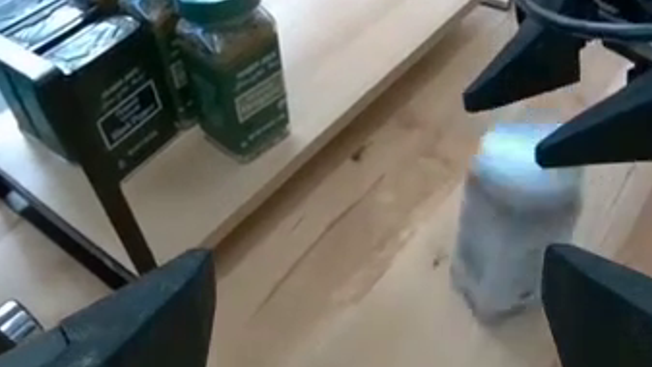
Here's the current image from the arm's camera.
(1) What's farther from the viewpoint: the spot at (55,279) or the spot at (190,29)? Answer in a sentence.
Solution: The spot at (55,279) is the farther one.
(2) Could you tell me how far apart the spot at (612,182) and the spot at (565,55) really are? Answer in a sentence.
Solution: They're about 13.3 centimetres apart.
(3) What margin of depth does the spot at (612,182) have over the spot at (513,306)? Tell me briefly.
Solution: Around 6.6 centimetres, I think.
